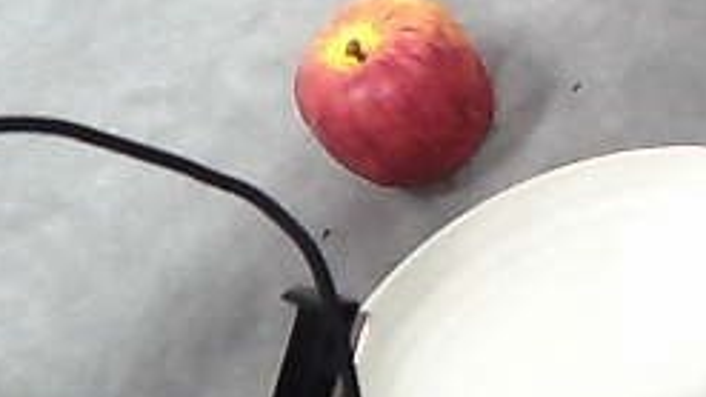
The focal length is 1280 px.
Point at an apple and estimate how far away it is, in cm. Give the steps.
Position in the image: (395, 89)
Edges: (328, 22), (468, 162)
Span in pixels = √((468 - 328)² + (162 - 22)²) = 198 px
Actual span ≈ 7.7 cm
Distance from the camera = focal length × actual span / span in pixels = 1280 × 7.7 / 198 = 49.8 cm
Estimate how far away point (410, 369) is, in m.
0.490
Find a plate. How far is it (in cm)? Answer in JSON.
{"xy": [673, 369], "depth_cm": 44.0}
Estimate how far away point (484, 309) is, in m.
0.488
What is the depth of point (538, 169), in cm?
51.2
